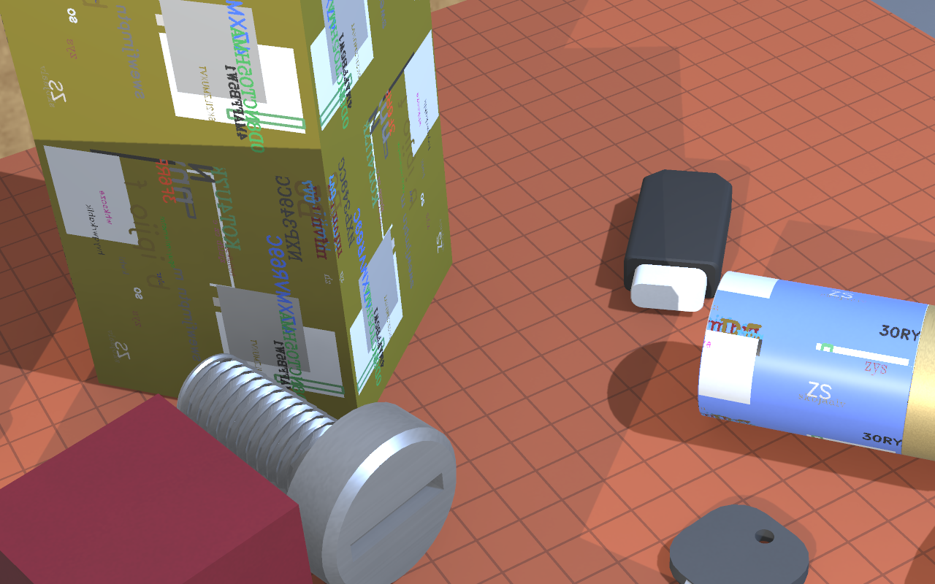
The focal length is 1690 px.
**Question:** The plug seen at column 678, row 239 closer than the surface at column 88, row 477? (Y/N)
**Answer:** N

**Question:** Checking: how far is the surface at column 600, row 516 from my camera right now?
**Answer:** 36.3 centimetres

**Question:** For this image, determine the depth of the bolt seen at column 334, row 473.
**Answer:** 32.8 centimetres

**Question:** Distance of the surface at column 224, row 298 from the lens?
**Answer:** 37.4 centimetres

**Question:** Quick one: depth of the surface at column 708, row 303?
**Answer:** 41.6 centimetres

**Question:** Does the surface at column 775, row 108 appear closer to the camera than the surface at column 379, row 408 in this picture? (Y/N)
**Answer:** N

